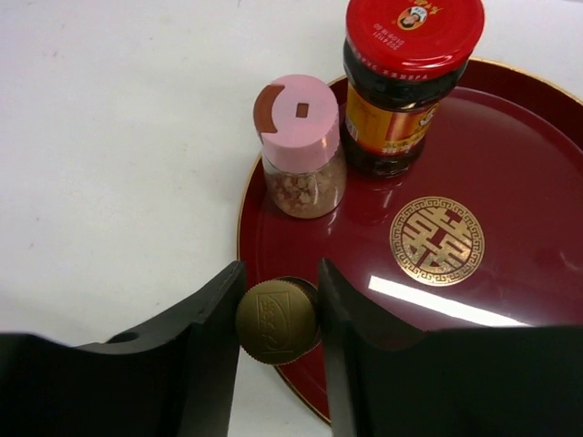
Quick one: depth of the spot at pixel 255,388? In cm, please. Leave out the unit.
26.0
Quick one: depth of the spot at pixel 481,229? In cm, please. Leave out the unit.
27.4
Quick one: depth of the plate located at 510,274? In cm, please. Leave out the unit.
26.3
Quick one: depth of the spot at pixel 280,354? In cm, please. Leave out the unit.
11.7
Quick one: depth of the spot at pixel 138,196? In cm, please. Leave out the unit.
31.1
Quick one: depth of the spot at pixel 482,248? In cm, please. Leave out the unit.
27.0
